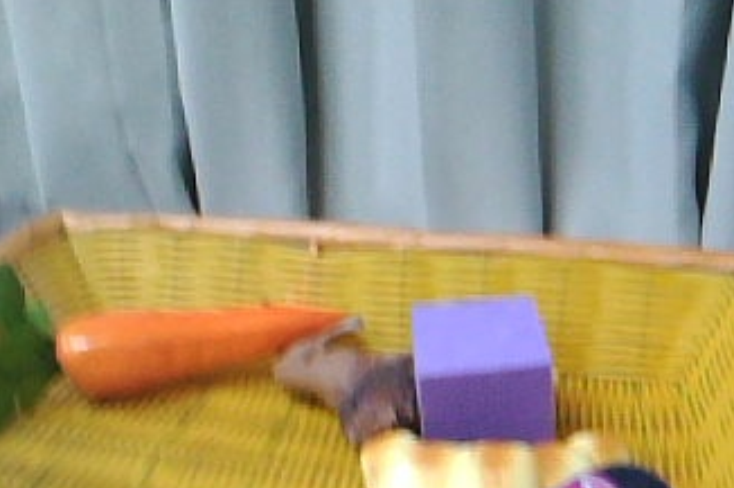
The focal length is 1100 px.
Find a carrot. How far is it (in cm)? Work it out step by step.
Location: (120, 354)
Edges: (60, 361), (330, 327)
Size in pixels = sqrt((330 - 60)^2 + (361 - 327)^2) = 272 px
Real size ≈ 12.8 cm
Depth = focal length * real size / size in pixels = 1100 * 12.8 / 272 = 51.8 cm
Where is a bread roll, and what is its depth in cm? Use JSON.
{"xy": [428, 484], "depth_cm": 44.1}
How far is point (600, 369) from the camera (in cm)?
58.2
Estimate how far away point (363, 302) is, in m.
0.59
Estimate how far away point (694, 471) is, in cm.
50.4
